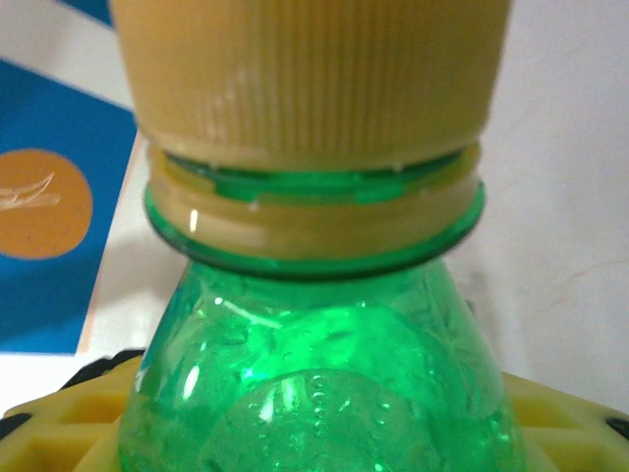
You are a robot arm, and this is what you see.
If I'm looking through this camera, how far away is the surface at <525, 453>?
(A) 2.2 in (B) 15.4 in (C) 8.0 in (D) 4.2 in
(A)
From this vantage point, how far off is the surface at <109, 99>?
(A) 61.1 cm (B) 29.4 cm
(A)
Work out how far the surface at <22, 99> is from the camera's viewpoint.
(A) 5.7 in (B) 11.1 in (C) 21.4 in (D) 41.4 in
(C)
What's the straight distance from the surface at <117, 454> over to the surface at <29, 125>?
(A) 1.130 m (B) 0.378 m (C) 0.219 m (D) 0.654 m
(D)
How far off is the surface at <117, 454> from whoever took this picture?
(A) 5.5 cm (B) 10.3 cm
(A)
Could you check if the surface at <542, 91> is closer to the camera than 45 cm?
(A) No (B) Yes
(B)
